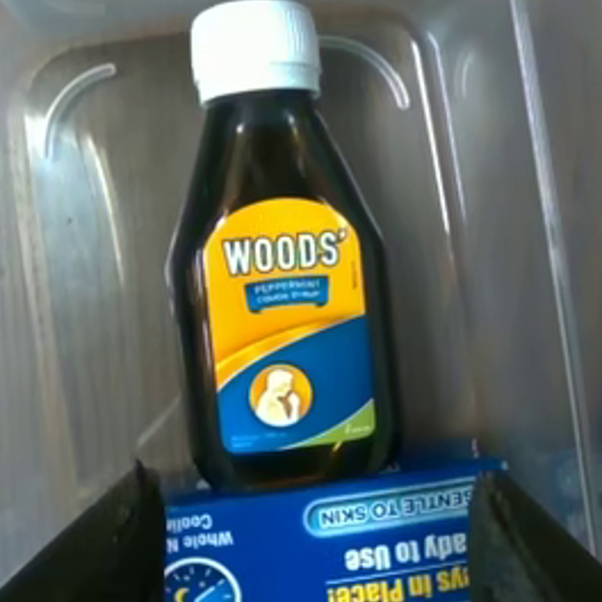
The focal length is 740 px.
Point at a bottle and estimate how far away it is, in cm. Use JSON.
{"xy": [274, 263], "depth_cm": 16.5}
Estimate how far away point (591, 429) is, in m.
0.21
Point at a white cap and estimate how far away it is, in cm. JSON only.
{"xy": [256, 42], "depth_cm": 17.1}
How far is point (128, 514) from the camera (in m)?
0.08
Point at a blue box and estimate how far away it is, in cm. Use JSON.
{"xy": [315, 580], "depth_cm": 16.2}
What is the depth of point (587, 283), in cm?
20.9
